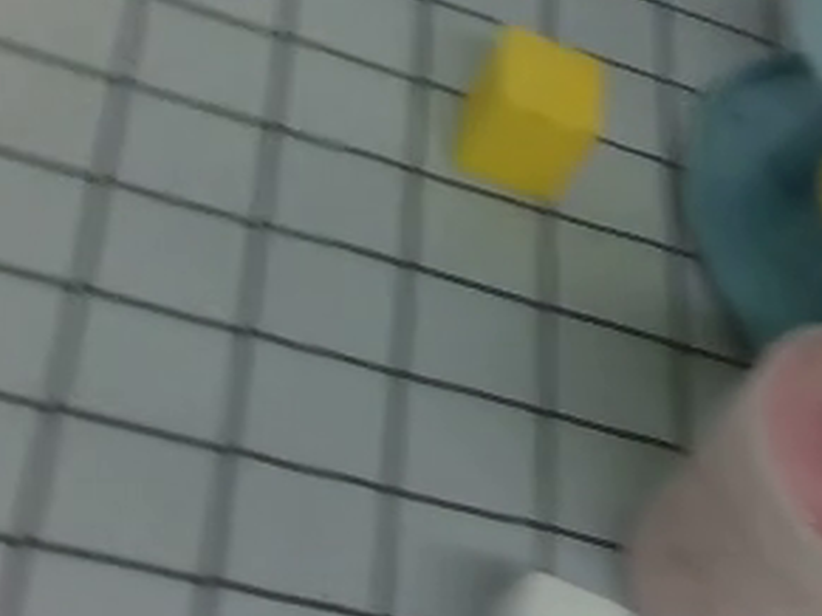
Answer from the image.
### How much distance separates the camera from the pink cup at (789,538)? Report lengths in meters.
I'd estimate 0.460 m.

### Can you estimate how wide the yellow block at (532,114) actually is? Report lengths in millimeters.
I'd say 46 mm.

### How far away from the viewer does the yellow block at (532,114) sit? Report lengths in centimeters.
Close to 59.6 cm.

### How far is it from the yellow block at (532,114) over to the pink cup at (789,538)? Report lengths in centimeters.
20.0 cm

